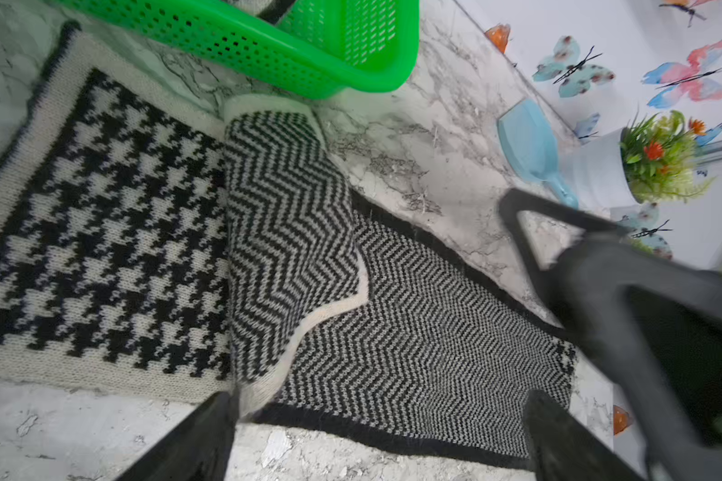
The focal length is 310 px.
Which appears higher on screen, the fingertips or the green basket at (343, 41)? the green basket at (343, 41)
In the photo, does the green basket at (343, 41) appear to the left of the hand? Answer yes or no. yes
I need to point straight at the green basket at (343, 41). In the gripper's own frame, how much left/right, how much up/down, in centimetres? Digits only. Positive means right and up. -3.2, 10.9
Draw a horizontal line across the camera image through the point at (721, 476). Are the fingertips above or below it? above
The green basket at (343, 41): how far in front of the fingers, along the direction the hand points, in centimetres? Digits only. 31.6
